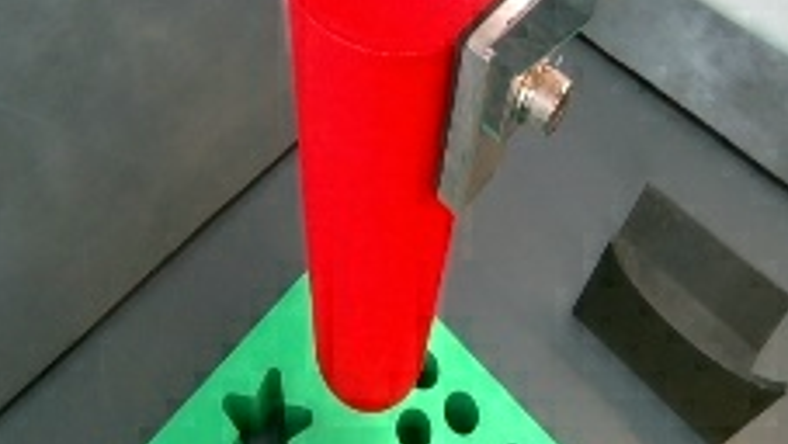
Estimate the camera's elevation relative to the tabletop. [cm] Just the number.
37.5
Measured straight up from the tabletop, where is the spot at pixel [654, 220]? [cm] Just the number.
2.8
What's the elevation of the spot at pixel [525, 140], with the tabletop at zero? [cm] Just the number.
0.0
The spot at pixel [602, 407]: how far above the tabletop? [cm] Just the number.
0.0
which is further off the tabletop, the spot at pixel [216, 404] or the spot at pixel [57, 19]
spot at pixel [57, 19]
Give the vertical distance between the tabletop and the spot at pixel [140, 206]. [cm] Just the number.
3.5
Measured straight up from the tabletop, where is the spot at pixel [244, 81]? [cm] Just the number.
5.1
